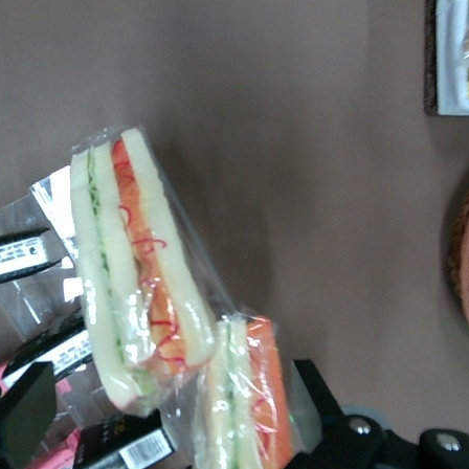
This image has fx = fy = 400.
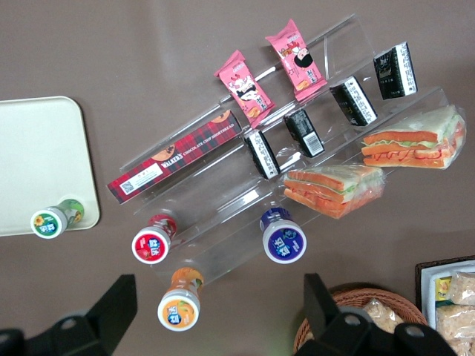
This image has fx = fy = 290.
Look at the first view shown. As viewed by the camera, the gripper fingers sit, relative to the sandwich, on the right.
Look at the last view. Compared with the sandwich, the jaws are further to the left in the image.
